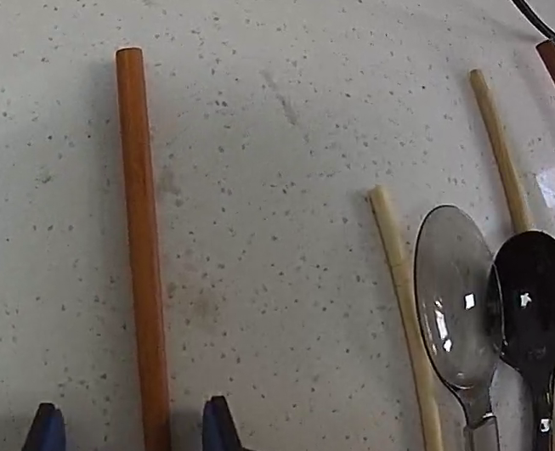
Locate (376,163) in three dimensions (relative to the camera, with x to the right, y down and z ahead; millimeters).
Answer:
(29, -18, 152)

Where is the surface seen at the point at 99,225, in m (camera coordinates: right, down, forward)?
(-0.045, 0.000, 0.128)

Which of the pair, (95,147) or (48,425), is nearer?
(48,425)

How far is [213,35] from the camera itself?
150mm

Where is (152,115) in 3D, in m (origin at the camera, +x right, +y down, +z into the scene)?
(-0.033, -0.031, 0.139)

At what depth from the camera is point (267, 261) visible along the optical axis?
0.448ft

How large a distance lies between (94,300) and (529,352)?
12.5 cm

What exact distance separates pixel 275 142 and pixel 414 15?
0.077 metres

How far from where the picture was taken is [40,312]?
4.68 inches

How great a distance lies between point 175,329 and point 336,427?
51 millimetres

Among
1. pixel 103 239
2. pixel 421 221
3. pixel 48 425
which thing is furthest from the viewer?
pixel 421 221

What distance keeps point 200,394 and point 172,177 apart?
5.7cm

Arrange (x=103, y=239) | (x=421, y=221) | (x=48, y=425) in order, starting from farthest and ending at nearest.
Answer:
(x=421, y=221) → (x=103, y=239) → (x=48, y=425)

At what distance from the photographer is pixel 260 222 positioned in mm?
139

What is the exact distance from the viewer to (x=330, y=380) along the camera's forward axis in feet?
0.438

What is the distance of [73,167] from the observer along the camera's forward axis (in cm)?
13.0

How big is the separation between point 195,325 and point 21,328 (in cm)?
4.4

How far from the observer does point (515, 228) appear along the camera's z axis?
0.160 metres

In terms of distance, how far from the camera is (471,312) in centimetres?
13.8

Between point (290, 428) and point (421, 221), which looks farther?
point (421, 221)

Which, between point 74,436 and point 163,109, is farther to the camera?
point 163,109

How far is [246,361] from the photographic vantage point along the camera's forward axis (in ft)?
0.424
